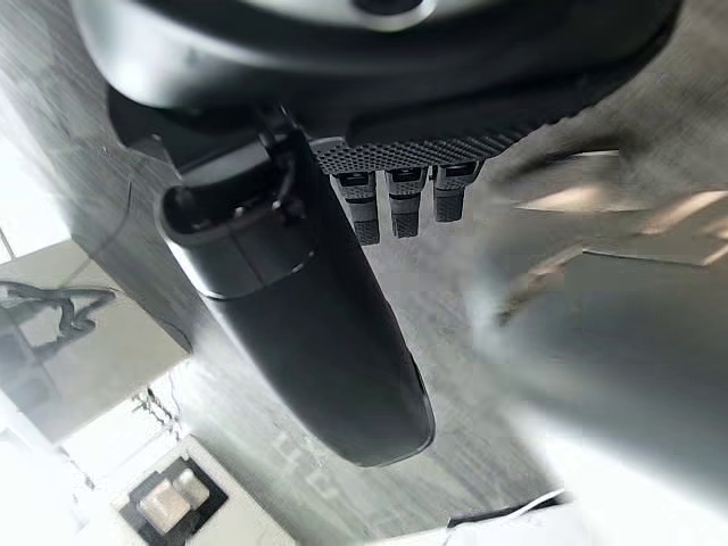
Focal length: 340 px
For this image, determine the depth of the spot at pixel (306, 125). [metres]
roughly 0.063 m
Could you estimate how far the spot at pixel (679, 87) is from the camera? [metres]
roughly 0.422 m
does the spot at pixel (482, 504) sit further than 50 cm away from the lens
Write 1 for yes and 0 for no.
1
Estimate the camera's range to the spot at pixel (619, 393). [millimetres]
roughly 148 mm
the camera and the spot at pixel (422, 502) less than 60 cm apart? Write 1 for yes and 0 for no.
0
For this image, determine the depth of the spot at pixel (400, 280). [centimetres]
roughly 80.3 cm
